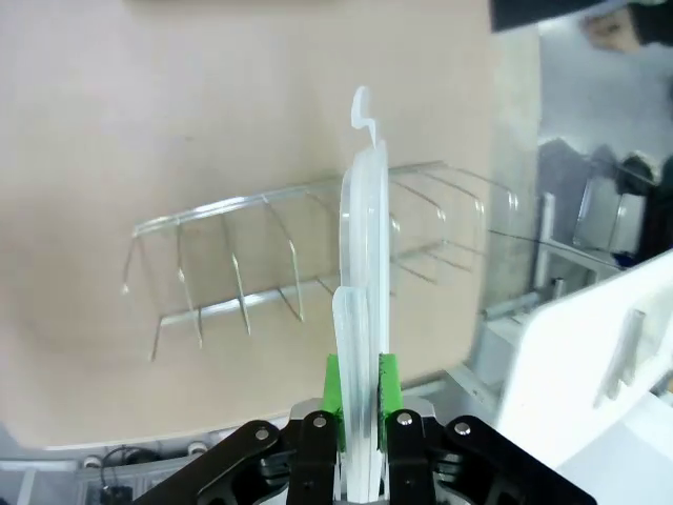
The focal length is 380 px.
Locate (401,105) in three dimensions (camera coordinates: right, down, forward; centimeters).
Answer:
(6.0, -14.5, 33.2)

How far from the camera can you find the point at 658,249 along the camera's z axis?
1357 millimetres

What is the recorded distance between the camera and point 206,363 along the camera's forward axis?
1.159 feet

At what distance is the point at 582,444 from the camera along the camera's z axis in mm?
855

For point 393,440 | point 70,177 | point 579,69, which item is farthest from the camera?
point 579,69

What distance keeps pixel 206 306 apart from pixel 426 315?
241mm

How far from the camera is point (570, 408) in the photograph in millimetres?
702

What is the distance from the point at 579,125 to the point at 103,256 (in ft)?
6.898

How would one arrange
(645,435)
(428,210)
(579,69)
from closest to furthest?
(428,210)
(645,435)
(579,69)

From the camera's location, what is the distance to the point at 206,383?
361mm

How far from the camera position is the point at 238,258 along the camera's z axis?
33.0 centimetres

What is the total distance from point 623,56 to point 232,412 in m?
2.635

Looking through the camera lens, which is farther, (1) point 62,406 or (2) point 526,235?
(2) point 526,235

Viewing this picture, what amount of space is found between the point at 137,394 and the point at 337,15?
0.406m

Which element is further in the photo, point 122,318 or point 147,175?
point 122,318

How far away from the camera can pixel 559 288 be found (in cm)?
189.1

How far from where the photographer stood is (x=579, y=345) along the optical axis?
61.0cm

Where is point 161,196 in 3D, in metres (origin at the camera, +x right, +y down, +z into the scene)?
(-0.144, -0.054, 0.288)

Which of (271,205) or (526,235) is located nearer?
(271,205)

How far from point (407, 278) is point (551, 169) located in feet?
5.345

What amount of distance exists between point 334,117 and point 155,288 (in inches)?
8.58

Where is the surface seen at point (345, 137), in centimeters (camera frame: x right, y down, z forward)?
(0.8, -11.0, 32.5)

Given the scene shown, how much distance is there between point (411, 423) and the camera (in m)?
0.108
